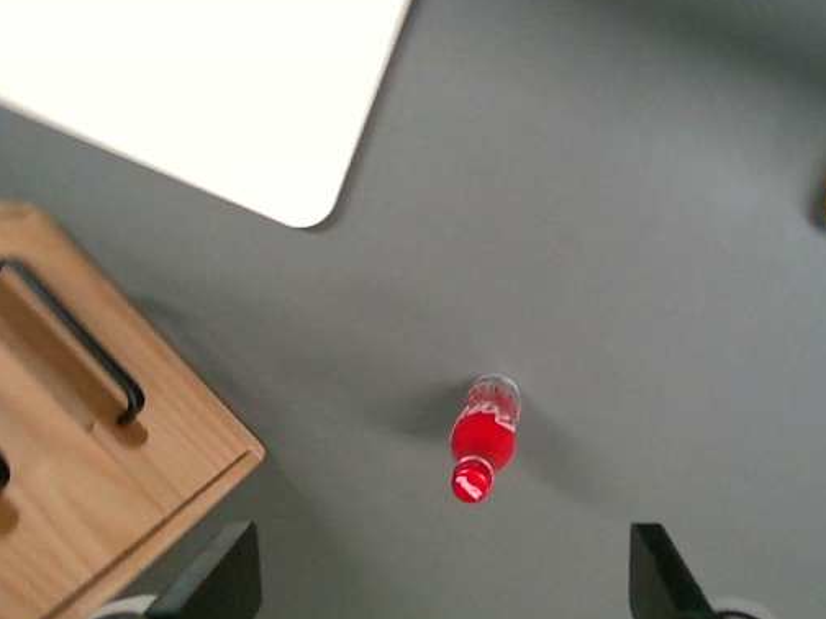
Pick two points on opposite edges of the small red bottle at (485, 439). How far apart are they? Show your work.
Actual size: about 5.0 cm
Edges: (451, 435), (513, 443)
Size in the image = sqrt((513 - 451)^2 + (443 - 435)^2) = 63 px
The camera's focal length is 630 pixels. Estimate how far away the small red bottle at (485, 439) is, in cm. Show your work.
Depth = focal length * actual size / size in the image = 630 * 5.0 / 63 = 50.0 cm
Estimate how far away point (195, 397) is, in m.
0.625
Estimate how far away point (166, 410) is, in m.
0.577
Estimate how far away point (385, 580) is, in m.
0.682
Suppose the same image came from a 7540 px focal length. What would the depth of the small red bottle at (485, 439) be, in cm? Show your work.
Depth = focal length * actual size / size in the image = 7540 * 5.0 / 63 = 598.4 cm
